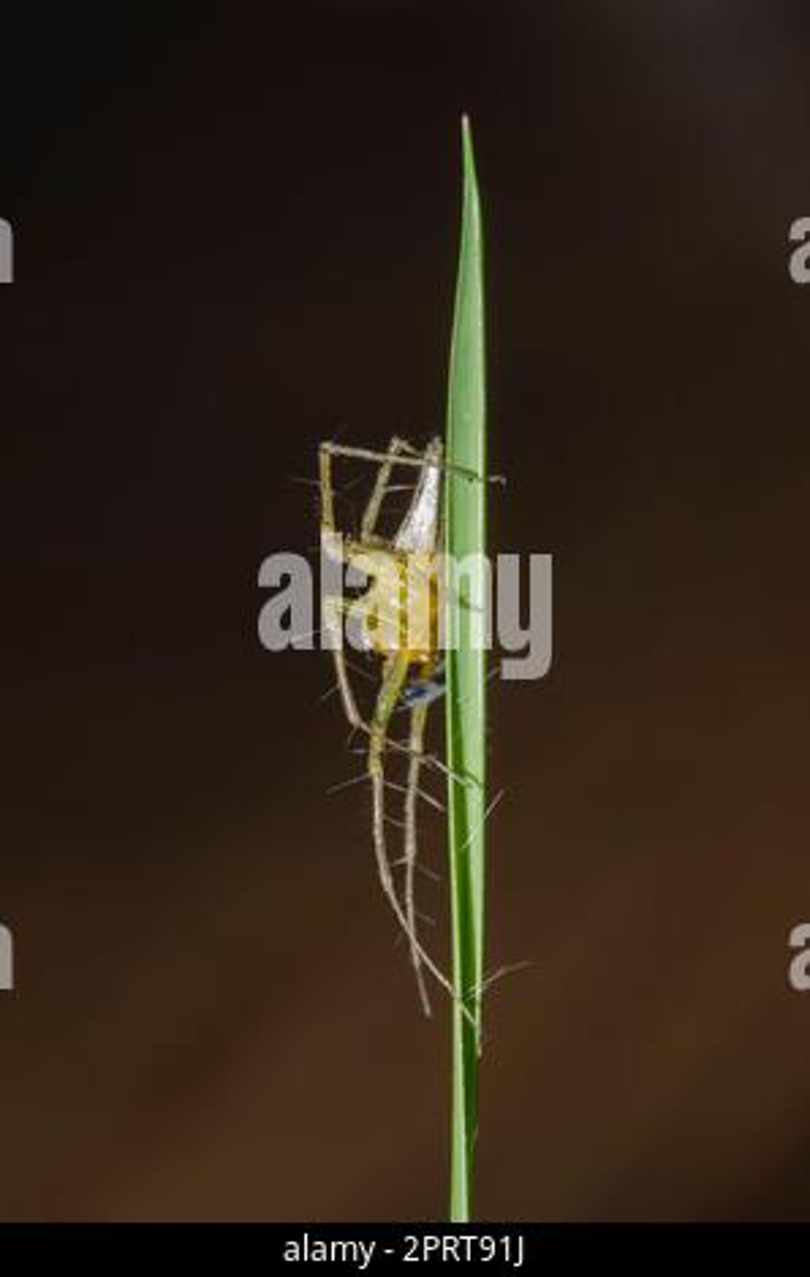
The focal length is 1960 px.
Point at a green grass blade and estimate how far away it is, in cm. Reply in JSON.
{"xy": [463, 683], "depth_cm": 5.6}
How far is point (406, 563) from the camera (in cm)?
6.9
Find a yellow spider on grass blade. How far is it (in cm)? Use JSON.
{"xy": [392, 639], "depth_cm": 7.1}
